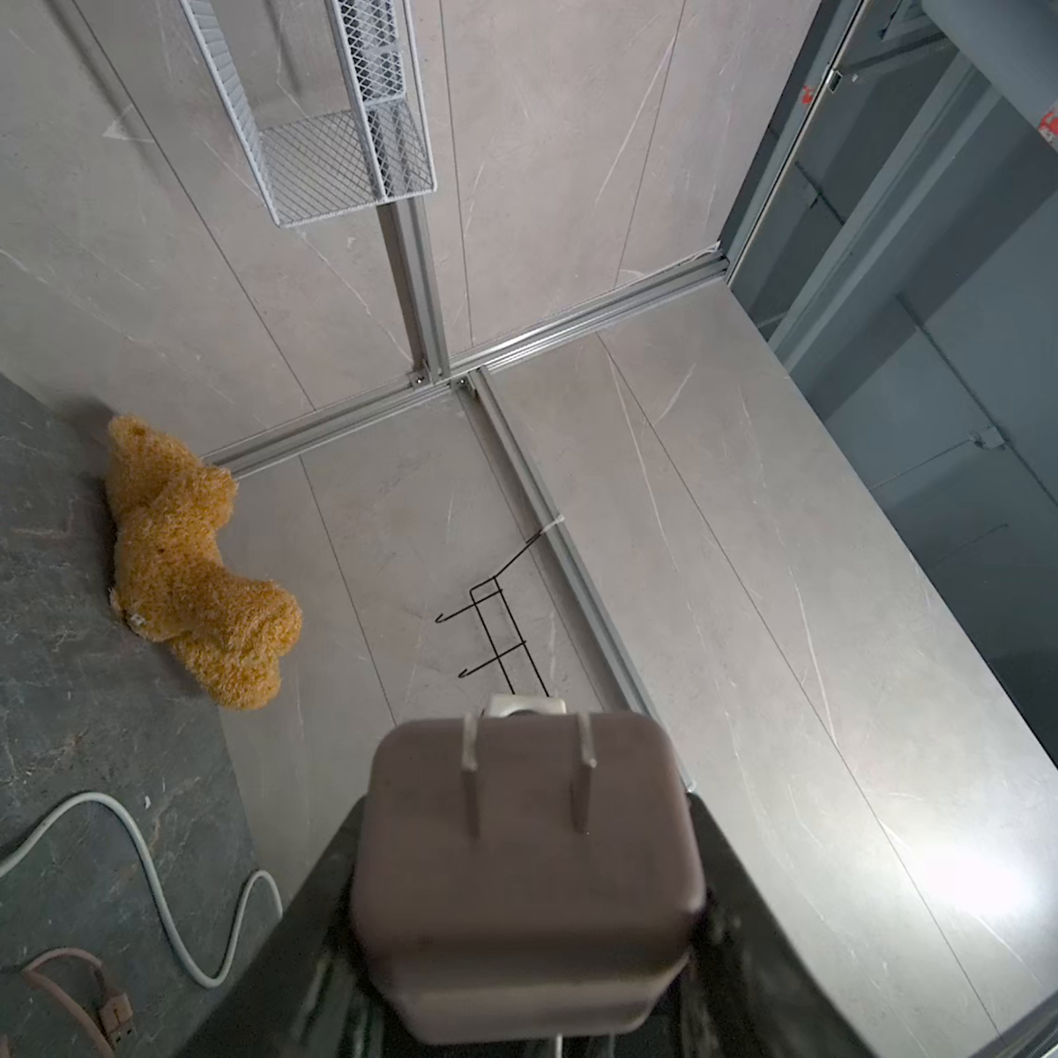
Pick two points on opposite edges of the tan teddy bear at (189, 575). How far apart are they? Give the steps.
Physical size: about 32.1 cm
Opposite edges: (111, 420), (257, 708)
Size in pixels = sqrt((257 - 111)^2 + (708 - 420)^2) = 323 px
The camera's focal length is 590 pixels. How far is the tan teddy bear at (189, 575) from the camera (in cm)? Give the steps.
Distance from the camera = focal length * physical size / size in pixels = 590 * 32.1 / 323 = 58.6 cm
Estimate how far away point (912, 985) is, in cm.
67.9
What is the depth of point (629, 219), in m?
0.82
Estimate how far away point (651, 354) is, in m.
0.95
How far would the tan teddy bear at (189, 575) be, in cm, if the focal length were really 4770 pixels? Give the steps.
Distance from the camera = focal length * physical size / size in pixels = 4770 * 32.1 / 323 = 474.0 cm
